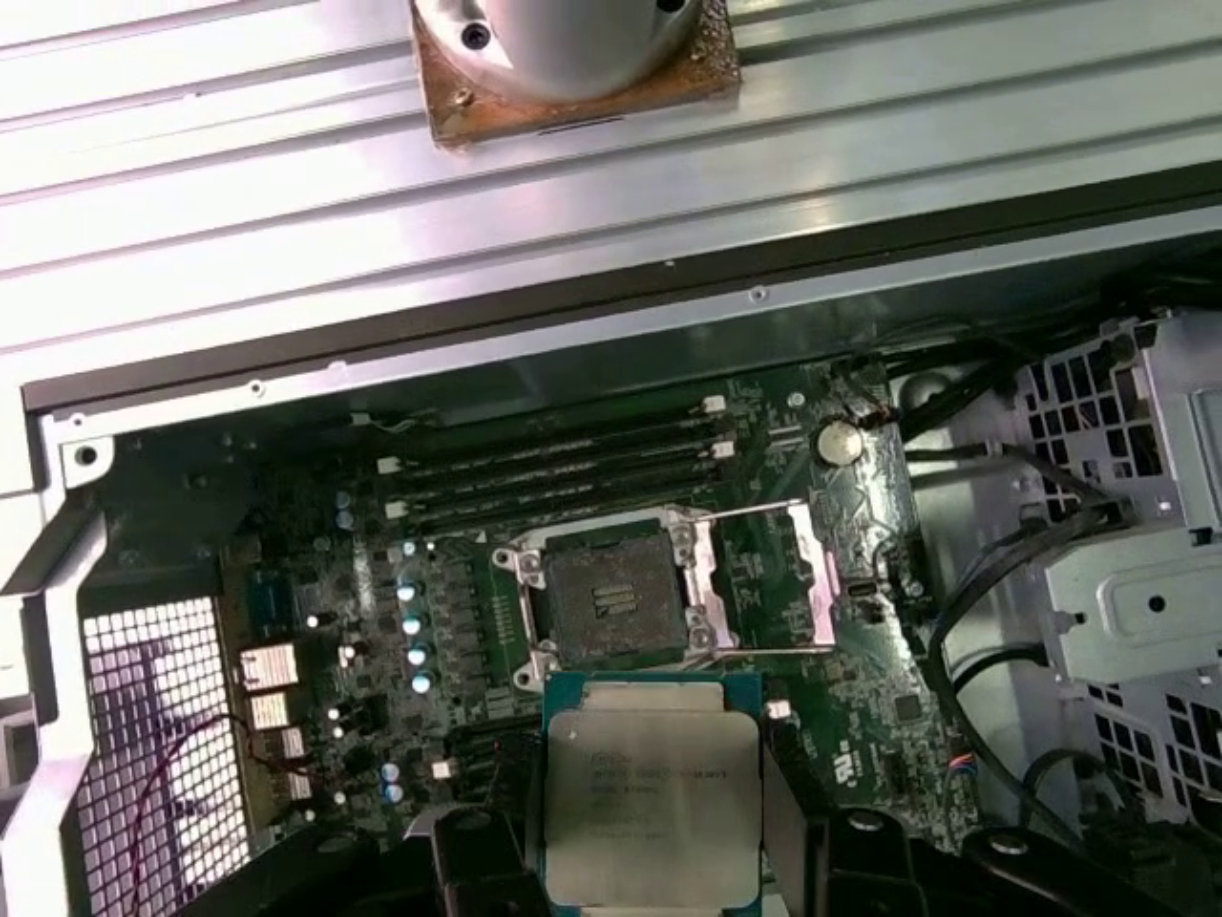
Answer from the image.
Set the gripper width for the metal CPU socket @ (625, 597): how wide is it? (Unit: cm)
6.0
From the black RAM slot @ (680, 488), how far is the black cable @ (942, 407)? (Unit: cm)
13.1
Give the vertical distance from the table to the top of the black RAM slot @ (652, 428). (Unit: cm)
1.8
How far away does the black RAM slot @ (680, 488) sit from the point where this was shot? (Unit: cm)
34.6
